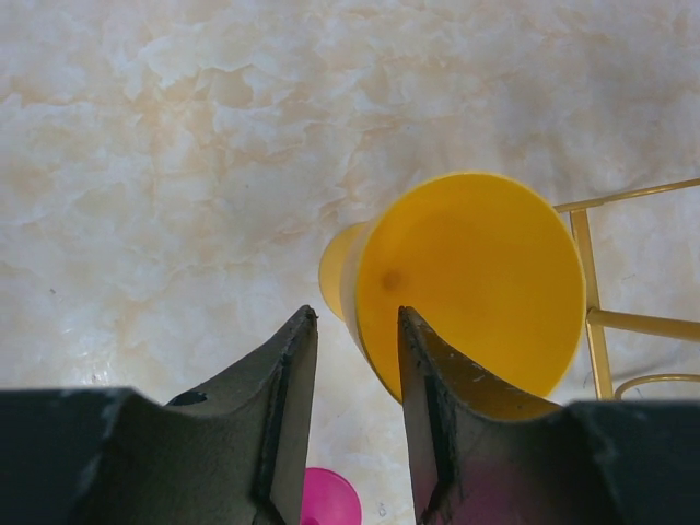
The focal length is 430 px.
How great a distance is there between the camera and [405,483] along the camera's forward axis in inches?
12.07

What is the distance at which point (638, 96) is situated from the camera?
0.331 meters

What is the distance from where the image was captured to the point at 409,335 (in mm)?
120

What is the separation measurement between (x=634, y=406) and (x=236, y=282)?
10.65 inches

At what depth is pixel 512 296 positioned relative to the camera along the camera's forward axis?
16.7cm

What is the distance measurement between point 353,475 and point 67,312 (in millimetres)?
219

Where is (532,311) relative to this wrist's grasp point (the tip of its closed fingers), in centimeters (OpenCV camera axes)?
(6.5, -0.1, 1.1)

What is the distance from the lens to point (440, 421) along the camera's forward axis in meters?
0.075

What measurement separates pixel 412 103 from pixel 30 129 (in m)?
0.247

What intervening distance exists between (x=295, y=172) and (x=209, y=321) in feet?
0.376

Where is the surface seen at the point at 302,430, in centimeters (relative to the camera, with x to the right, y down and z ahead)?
(-1.4, 4.5, 11.4)

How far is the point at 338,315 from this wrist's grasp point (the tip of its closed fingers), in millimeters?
145

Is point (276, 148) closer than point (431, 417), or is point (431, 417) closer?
point (431, 417)

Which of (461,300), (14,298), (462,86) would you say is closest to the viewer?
(461,300)

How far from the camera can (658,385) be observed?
34.0 cm

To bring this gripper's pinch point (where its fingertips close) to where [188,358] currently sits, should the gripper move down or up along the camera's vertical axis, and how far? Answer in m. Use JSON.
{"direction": "down", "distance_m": 0.043}

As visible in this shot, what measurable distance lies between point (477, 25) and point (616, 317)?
8.79 inches

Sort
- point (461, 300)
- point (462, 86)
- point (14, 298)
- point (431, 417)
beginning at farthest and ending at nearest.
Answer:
point (462, 86) → point (14, 298) → point (461, 300) → point (431, 417)

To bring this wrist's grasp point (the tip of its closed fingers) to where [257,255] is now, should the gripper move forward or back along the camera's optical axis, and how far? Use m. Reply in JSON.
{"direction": "forward", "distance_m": 0.137}

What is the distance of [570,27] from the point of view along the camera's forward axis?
0.321 metres

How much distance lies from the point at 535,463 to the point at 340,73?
11.55 inches

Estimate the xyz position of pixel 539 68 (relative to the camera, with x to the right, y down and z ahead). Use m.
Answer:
(0.138, -0.146, 0.317)

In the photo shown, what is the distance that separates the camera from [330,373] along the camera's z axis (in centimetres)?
29.6

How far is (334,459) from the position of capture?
29.8 cm

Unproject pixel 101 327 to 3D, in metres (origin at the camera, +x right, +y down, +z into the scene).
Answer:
(-0.163, 0.041, 0.271)

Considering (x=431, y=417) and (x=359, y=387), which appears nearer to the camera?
(x=431, y=417)
